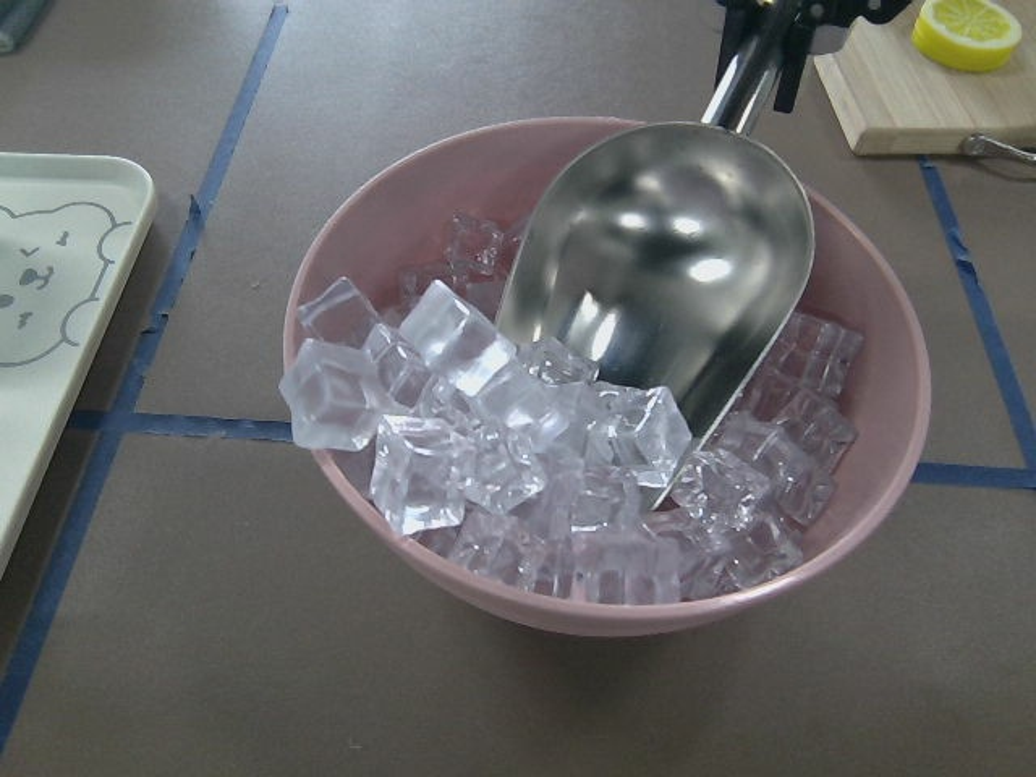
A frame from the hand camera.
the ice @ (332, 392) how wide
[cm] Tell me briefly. Probably around 2.8 cm.
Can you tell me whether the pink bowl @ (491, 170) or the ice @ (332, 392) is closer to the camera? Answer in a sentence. The nearer one is the ice.
